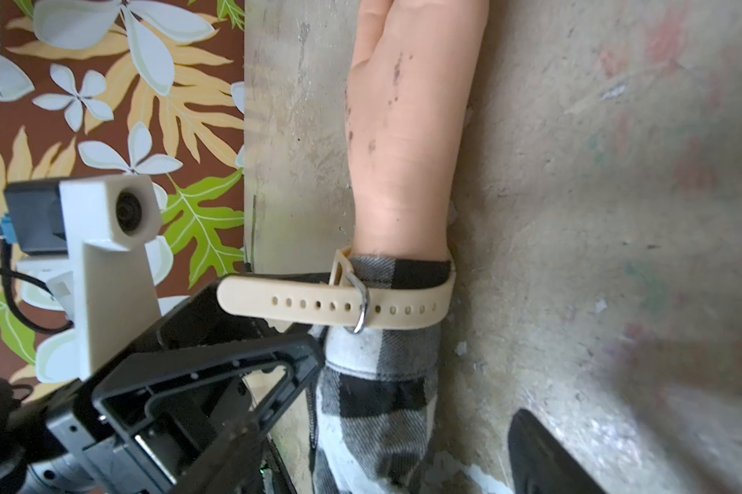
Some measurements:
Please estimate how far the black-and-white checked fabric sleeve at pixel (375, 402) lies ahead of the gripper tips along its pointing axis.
1.0 inches.
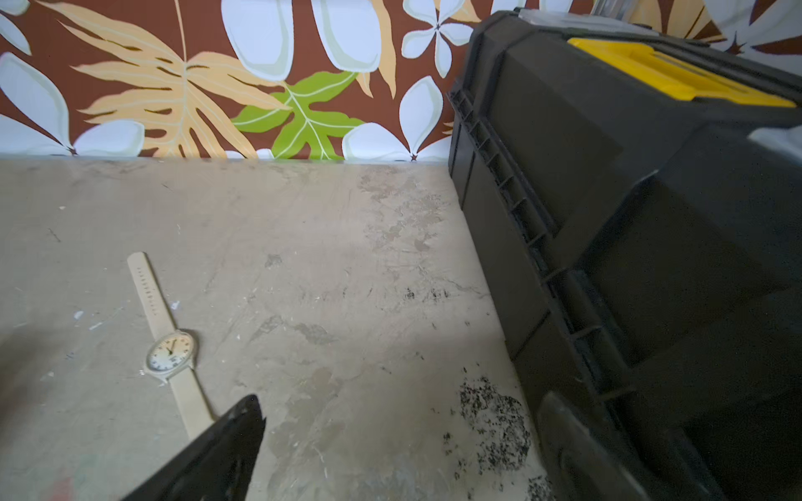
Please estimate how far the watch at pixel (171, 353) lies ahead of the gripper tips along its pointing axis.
3.8 inches.
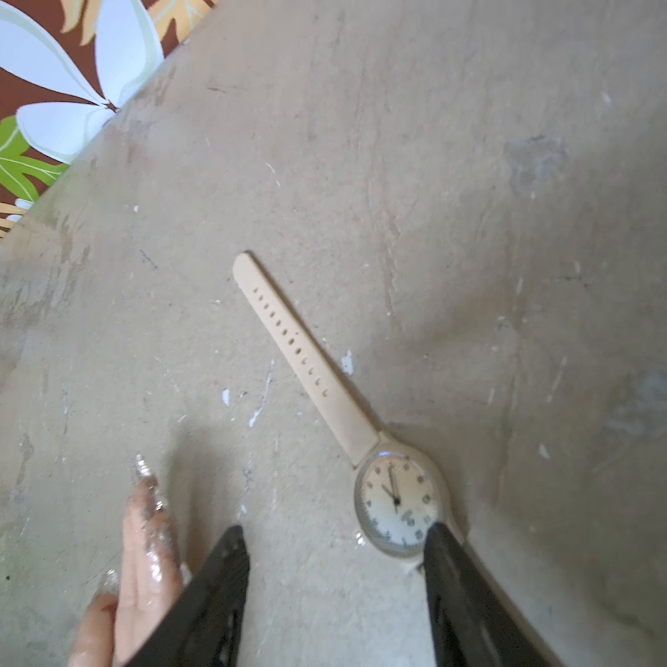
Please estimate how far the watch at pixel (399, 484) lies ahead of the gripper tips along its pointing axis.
1.1 inches.
